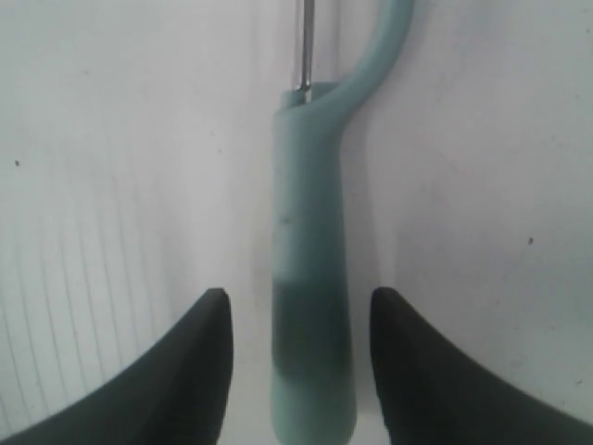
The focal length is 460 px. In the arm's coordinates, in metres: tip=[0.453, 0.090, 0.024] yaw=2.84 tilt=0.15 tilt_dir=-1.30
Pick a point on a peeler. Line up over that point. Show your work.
Peeler: pixel (313, 398)
Spot straight below the gripper: (301, 330)
Offset right in the picture ≈ 0.004 m
Offset up in the picture ≈ -0.019 m
Picture right, in the arm's axes = (cos(yaw), sin(yaw)) = (cos(2.84), sin(2.84)) = (-0.955, 0.297)
Picture up, in the arm's axes = (-sin(yaw), cos(yaw)) = (-0.297, -0.955)
Move = offset right × picture right + offset up × picture up = 0.004 × (-0.955, 0.297) + (-0.019) × (-0.297, -0.955) = (0.002, 0.019) m
Target = tip + move = (0.453, 0.090) + (0.002, 0.019) = (0.455, 0.109) m
Length of the move = √(0.002² + 0.019²) = 0.019 m
Lined up to begin with (within 0.02 m)? 0.019 < 0.02, so yes
